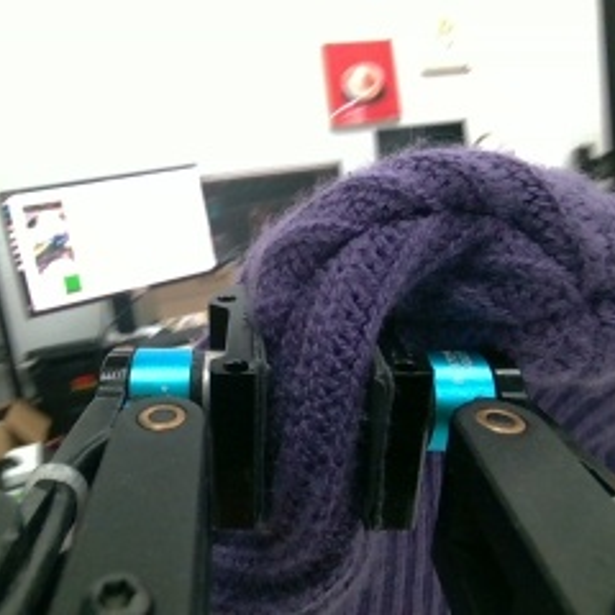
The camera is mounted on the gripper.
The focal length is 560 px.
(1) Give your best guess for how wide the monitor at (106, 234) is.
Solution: 35 centimeters
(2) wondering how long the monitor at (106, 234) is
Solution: 60 centimeters
